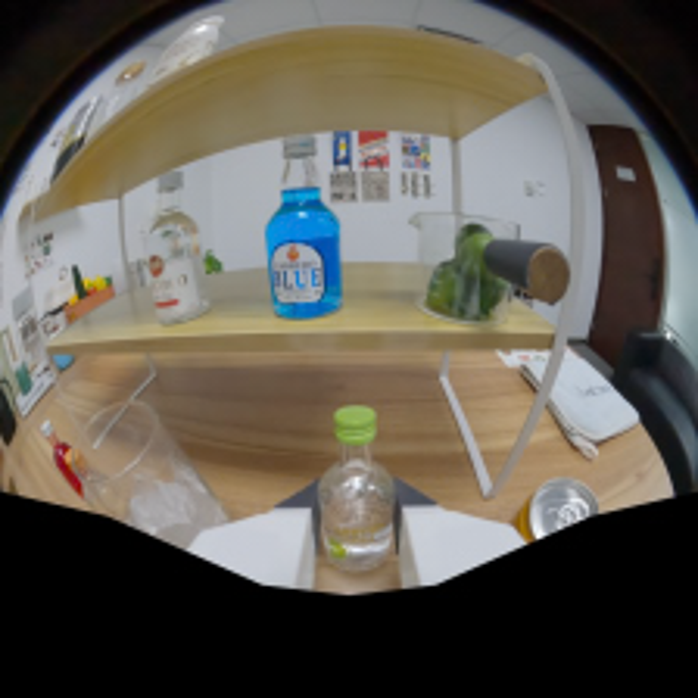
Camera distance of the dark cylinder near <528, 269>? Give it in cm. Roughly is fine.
approx. 7 cm
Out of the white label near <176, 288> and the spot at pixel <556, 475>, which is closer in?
the white label near <176, 288>
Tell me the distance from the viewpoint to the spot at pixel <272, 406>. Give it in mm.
approx. 322 mm
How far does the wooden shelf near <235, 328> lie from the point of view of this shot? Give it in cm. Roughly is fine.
approx. 13 cm
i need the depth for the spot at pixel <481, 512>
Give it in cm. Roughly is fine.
approx. 18 cm
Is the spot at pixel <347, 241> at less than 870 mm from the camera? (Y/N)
N
